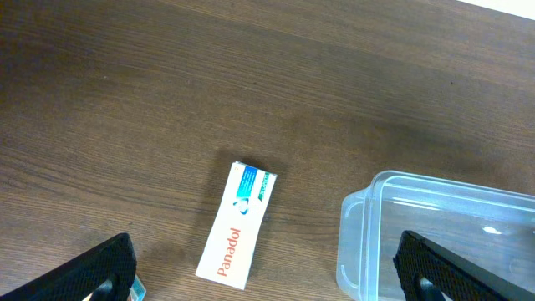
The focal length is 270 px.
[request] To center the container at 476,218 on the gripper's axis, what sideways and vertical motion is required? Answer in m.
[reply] Right: 0.273 m, down: 0.162 m.
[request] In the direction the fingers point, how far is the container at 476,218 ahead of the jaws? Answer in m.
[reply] ~0.207 m.
